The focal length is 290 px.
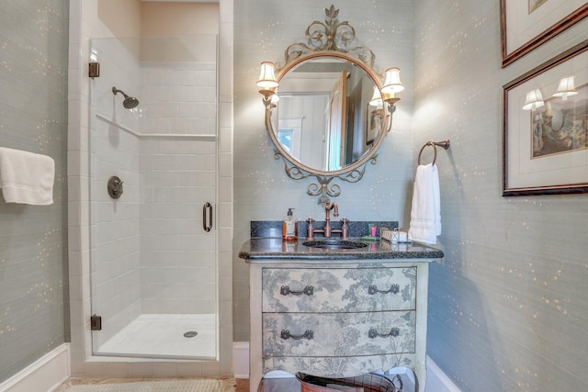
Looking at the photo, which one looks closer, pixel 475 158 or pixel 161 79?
pixel 475 158

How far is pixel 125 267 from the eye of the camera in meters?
2.23

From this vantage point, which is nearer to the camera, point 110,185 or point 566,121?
point 566,121

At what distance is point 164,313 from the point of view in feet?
7.83

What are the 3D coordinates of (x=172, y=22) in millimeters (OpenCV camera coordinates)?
(-1111, -1585, 2627)

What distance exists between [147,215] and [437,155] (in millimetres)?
2162

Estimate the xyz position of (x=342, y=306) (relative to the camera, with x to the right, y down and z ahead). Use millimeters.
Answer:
(223, 510, 1332)

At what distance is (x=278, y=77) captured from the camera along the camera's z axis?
1.86 m

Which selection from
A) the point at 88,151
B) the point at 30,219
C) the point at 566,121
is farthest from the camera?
the point at 88,151

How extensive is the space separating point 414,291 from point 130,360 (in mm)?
1786

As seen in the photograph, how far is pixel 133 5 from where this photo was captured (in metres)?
2.52

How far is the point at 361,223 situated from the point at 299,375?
0.96 meters

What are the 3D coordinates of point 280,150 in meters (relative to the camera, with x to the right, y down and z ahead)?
(-0.09, -0.30, 1.87)

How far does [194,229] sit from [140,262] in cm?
51

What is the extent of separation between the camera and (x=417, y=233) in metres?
1.51

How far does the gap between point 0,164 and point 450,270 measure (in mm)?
2228

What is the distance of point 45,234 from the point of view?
1646mm

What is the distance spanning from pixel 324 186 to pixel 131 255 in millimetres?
1641

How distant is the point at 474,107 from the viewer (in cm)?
132

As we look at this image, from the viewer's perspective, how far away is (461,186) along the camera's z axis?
1.42 metres

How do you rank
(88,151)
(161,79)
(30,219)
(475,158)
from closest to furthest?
(475,158) < (30,219) < (88,151) < (161,79)

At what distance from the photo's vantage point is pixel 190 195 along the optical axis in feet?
7.68

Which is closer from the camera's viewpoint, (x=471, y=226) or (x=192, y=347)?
(x=471, y=226)
